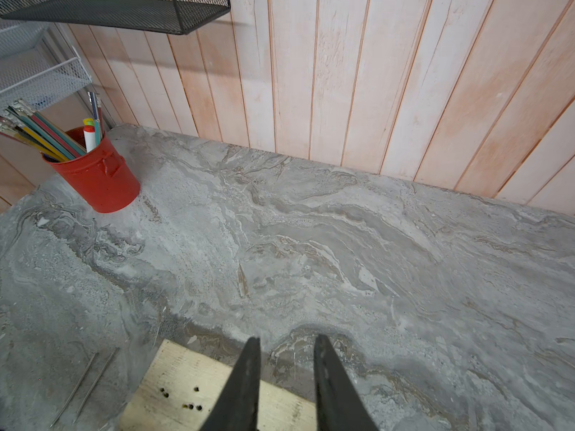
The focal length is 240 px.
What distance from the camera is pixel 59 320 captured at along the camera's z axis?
0.343 metres

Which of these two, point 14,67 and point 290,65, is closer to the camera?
point 290,65

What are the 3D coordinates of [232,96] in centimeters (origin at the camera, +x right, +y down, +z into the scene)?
(-11.3, -22.9, 49.4)

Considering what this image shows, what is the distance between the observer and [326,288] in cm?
35.4

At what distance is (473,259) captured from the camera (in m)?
0.370

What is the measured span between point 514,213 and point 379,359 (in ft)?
1.155

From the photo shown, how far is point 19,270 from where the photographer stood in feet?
1.295

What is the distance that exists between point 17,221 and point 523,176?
3.014 feet

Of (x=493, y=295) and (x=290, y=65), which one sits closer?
(x=493, y=295)

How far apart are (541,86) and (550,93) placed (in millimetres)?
16

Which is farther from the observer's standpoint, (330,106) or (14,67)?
(14,67)

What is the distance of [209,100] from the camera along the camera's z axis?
518mm

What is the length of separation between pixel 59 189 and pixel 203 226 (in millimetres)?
345

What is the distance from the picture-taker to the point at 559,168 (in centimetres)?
37.9

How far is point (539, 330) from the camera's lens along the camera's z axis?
30.7 centimetres

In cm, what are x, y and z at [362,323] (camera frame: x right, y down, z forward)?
(10.0, 13.4, 32.2)

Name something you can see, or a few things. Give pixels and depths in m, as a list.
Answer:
- red pencil cup (98,179): 0.415 m

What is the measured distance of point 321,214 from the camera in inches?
17.16
